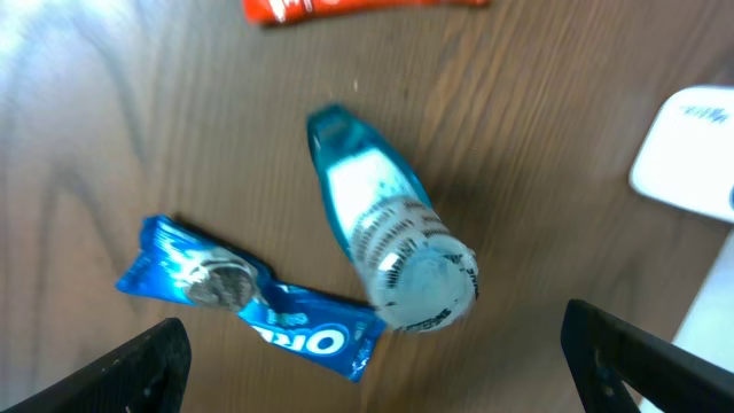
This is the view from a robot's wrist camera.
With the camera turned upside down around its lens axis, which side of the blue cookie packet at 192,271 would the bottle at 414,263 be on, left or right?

left

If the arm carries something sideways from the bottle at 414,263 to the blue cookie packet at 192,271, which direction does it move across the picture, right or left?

left

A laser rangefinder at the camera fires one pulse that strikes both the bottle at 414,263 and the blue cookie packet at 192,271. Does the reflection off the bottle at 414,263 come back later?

no

